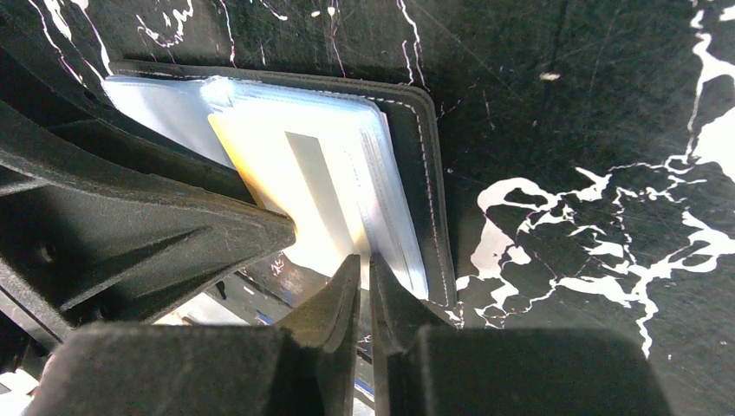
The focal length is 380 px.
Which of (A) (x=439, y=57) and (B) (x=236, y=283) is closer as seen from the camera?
(A) (x=439, y=57)

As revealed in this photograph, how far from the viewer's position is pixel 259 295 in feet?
1.090

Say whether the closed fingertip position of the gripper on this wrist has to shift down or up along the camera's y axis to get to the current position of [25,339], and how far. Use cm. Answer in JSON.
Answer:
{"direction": "down", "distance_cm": 2.1}

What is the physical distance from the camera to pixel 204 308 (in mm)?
551

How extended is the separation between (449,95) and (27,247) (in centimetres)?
12.3

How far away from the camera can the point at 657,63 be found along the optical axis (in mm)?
66

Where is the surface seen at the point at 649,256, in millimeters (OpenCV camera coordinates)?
(70, 11, 93)

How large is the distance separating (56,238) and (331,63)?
0.099 metres

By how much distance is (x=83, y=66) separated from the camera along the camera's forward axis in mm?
196

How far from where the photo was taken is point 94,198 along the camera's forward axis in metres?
0.112

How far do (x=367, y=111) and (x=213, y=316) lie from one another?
1.789ft

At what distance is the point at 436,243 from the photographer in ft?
0.421

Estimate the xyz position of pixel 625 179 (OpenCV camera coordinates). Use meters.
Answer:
(0.057, -0.007, 0.083)

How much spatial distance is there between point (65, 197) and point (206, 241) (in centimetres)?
4.4

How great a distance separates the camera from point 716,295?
9.0 cm

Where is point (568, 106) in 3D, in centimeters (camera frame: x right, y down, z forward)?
(4.2, -2.2, 7.9)

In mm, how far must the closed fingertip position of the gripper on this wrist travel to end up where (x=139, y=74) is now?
132

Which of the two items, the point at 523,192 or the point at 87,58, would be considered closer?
the point at 523,192

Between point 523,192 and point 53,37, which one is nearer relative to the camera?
point 523,192

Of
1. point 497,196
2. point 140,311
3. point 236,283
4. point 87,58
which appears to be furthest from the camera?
point 236,283

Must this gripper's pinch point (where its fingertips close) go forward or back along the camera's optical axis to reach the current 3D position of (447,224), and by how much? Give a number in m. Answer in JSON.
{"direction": "back", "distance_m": 0.023}

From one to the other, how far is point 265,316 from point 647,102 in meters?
0.367

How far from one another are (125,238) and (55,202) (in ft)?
0.073

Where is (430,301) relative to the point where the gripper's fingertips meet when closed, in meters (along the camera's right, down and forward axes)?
(0.030, 0.021, 0.020)

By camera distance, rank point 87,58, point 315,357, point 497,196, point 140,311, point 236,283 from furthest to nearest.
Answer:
1. point 236,283
2. point 87,58
3. point 140,311
4. point 497,196
5. point 315,357

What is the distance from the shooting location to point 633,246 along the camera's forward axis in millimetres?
94

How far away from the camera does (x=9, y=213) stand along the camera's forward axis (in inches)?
3.96
